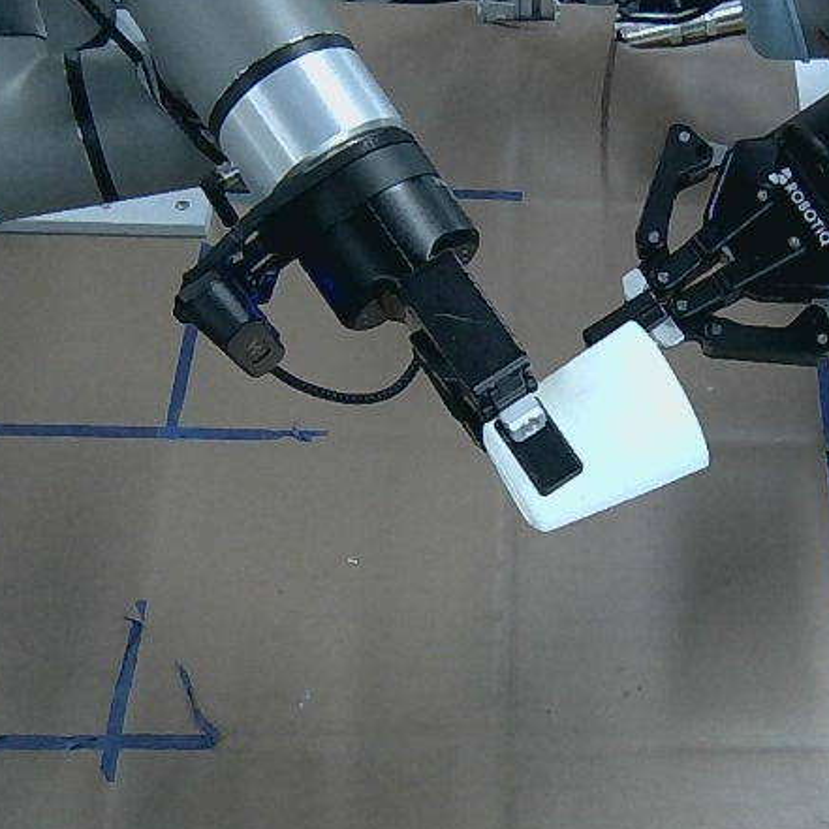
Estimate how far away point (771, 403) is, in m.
0.996
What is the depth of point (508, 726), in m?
0.860
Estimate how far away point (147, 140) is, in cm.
65.4
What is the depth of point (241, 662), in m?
0.873
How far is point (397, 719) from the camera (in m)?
0.859
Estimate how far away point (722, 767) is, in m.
0.851
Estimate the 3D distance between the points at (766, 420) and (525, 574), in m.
0.226
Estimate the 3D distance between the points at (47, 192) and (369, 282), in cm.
21.1
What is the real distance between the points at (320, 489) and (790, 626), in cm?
34.9
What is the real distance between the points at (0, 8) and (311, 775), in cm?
46.5
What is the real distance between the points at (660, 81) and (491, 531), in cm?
46.3
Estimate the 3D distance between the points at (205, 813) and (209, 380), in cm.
33.7
